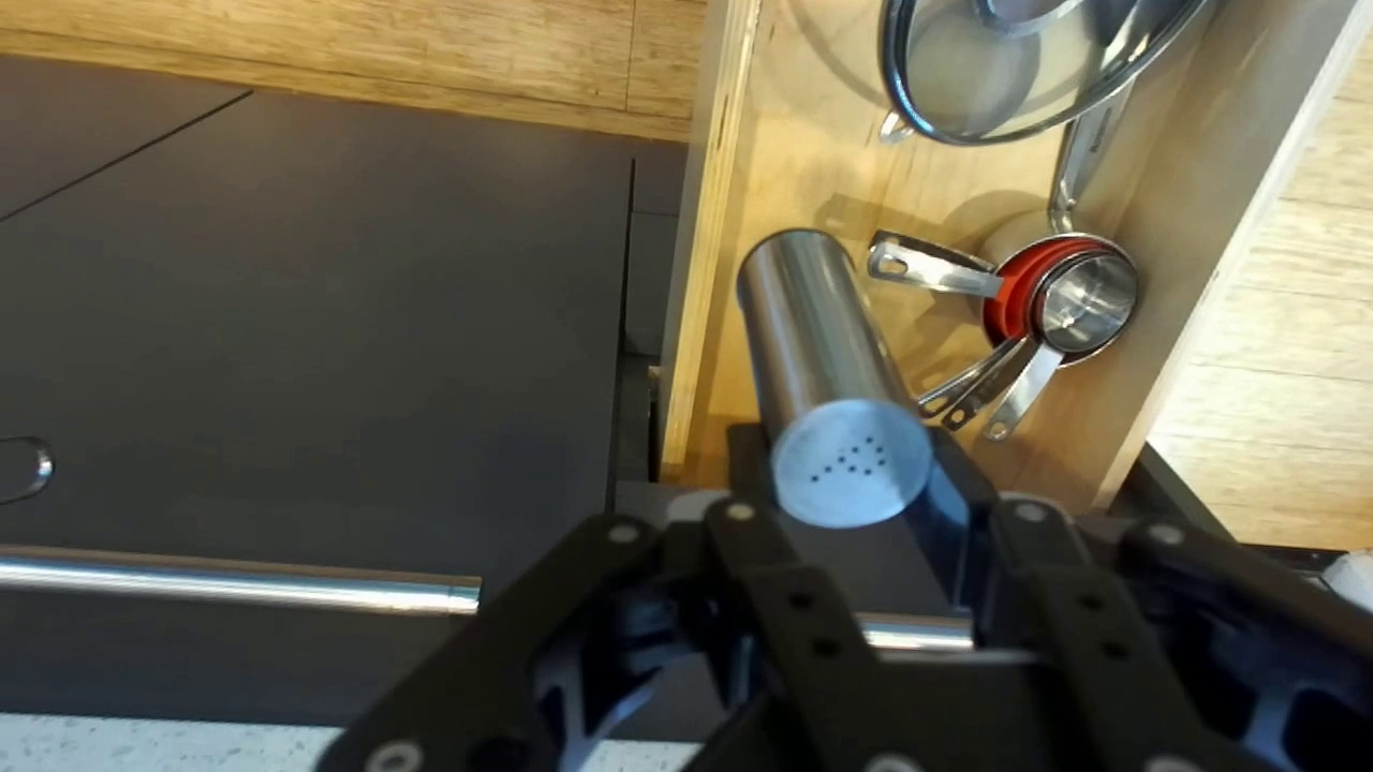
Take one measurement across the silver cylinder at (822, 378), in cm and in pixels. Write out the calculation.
Real size ≈ 2.9 cm
Endpoints: (757, 391), (892, 365)
Size in pixels = √((892 − 757)² + (391 − 365)²) = 137 px
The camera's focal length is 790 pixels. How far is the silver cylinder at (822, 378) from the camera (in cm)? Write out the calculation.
Depth = focal length × real size ÷ size in pixels = 790 × 2.9 ÷ 137 = 16.7 cm
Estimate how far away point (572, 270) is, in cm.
59.9
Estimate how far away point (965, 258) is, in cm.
42.1
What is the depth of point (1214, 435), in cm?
135.5
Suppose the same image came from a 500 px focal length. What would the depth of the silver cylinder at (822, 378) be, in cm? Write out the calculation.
Depth = focal length × real size ÷ size in pixels = 500 × 2.9 ÷ 137 = 10.6 cm
